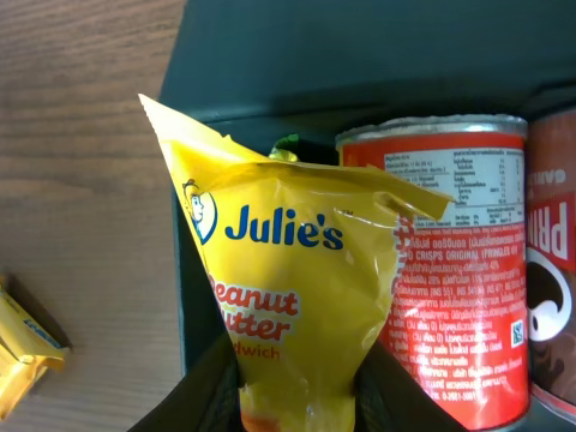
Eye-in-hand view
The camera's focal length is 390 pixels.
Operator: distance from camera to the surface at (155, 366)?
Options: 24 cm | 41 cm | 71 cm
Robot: 24 cm
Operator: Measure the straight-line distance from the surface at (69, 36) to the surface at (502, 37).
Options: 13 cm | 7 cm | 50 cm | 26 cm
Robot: 26 cm
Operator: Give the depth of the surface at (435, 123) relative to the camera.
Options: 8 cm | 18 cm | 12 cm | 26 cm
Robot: 12 cm
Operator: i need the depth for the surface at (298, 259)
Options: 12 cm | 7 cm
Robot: 7 cm
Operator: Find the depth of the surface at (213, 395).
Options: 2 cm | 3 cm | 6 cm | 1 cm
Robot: 6 cm
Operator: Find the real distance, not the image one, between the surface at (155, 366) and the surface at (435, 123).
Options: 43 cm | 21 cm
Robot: 21 cm
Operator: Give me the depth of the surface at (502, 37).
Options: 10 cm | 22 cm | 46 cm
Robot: 10 cm
